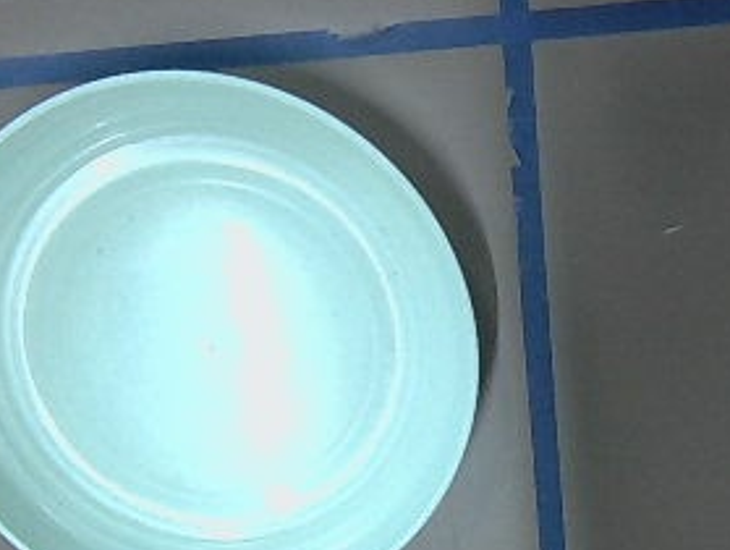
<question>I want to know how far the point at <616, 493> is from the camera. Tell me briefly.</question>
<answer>I'd say 0.453 m.</answer>
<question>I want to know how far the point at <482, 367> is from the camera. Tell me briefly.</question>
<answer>I'd say 0.447 m.</answer>
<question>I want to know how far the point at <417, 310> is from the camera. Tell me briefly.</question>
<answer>I'd say 0.433 m.</answer>
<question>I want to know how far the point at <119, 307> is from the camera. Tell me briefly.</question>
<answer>I'd say 0.452 m.</answer>
